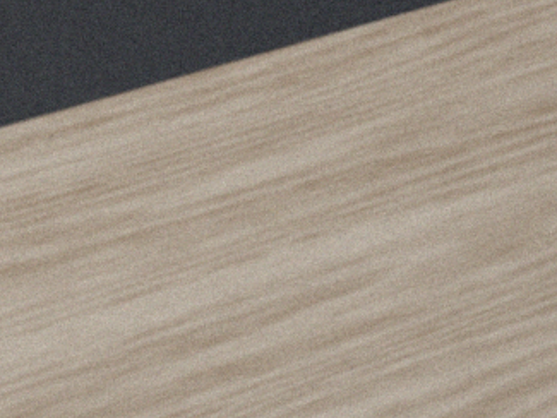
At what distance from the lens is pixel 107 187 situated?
1.126 ft

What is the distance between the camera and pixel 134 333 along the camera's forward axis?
1.025ft

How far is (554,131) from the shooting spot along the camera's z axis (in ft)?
1.162

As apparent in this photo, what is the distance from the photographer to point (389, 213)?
33.6cm
